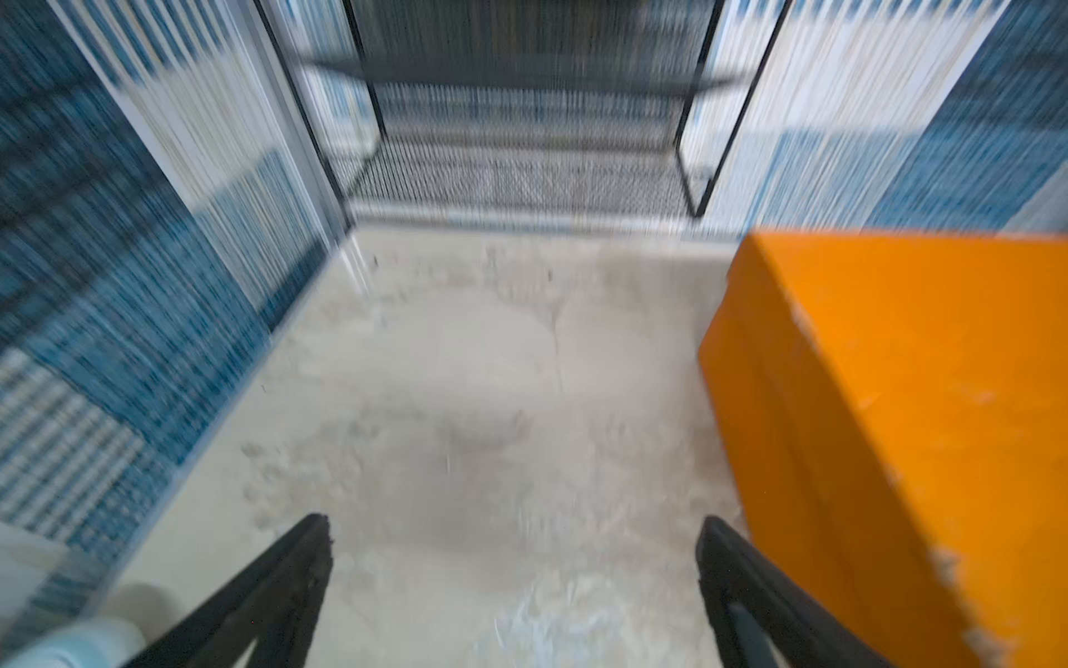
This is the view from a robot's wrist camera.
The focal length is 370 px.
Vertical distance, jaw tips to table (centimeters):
15
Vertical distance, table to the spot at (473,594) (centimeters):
0
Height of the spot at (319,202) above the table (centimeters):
3
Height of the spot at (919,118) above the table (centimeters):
10
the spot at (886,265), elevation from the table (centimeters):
12
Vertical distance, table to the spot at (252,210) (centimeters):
6
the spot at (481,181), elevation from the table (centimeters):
5
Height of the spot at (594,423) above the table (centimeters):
0
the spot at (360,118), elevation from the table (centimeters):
11
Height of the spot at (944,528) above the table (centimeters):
11
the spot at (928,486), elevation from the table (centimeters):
12
